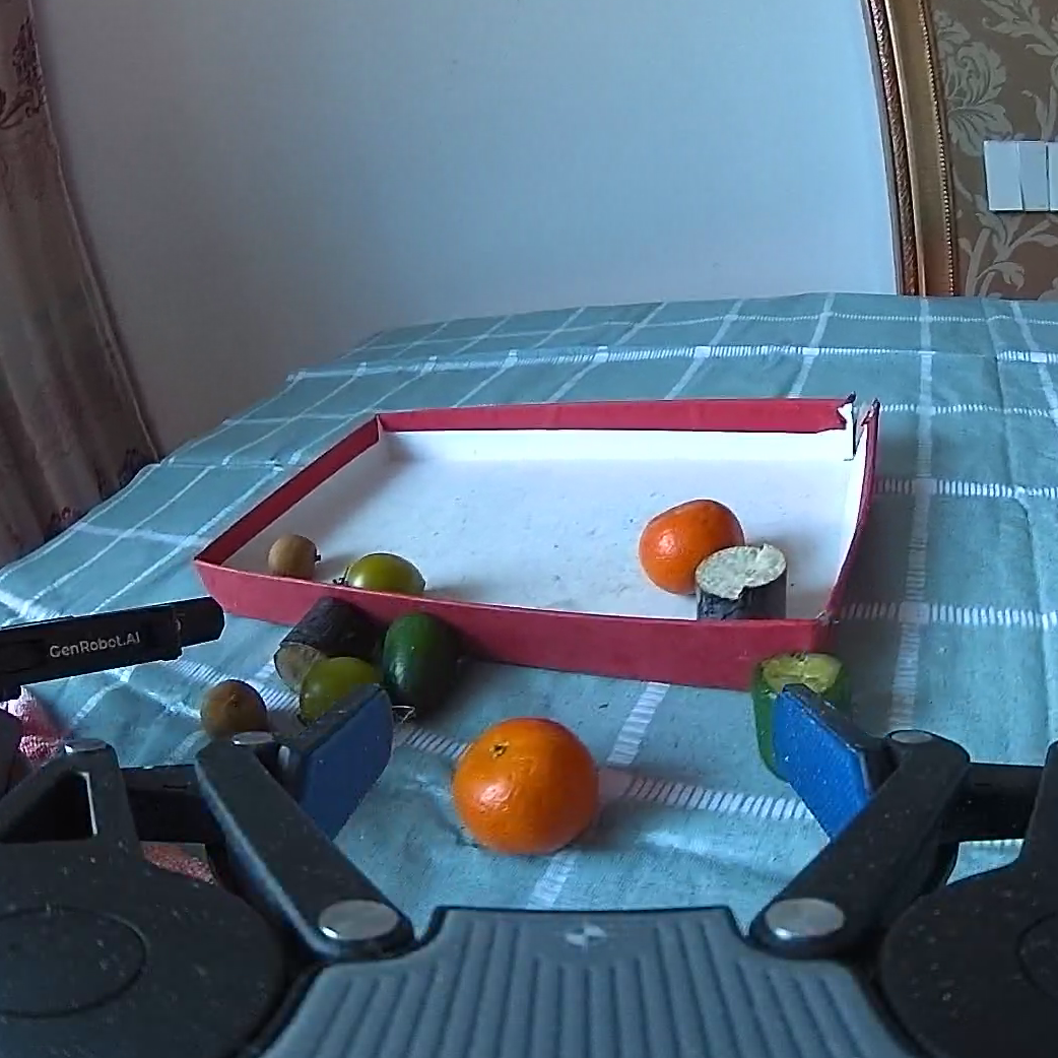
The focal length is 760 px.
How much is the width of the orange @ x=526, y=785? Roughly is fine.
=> 4 cm
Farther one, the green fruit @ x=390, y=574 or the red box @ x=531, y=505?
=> the red box
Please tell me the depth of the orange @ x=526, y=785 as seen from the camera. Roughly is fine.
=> 21 cm
